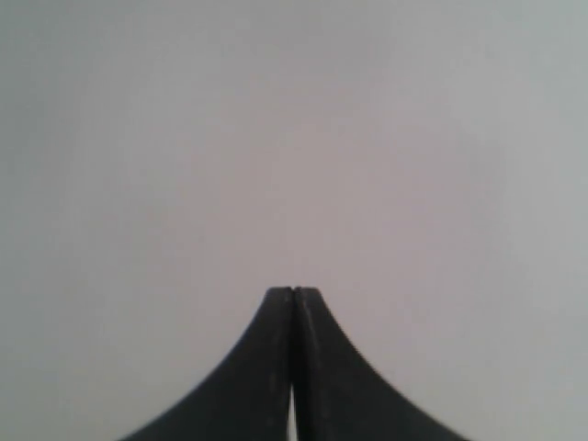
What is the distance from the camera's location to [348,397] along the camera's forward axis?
7.0 cm

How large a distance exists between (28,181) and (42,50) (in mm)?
213

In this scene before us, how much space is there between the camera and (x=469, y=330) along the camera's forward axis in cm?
68.7

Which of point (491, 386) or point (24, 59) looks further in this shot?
point (24, 59)

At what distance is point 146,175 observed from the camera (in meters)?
0.738

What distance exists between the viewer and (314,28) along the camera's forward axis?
735mm

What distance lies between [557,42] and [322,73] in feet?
1.189

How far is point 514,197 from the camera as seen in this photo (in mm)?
698

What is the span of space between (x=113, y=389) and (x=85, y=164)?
14.25 inches

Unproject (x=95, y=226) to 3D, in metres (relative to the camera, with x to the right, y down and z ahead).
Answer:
(-0.320, 0.043, 0.740)

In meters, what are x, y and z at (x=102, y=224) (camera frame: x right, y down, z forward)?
(-0.308, 0.040, 0.739)

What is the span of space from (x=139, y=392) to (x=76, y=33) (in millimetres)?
586

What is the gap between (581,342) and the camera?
2.186 ft

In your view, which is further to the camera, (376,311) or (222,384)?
(376,311)

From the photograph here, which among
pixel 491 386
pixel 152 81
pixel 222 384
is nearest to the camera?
pixel 222 384

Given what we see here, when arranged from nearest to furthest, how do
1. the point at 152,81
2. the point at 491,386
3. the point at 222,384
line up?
the point at 222,384 → the point at 491,386 → the point at 152,81

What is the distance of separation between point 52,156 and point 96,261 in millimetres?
185

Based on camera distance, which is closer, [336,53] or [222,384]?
[222,384]

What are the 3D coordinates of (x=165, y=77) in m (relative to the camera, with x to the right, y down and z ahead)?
(-0.205, -0.199, 0.739)

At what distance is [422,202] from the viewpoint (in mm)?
712

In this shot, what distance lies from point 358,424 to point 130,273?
72.9cm

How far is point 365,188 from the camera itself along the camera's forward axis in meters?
0.724

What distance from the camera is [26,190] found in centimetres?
74.3
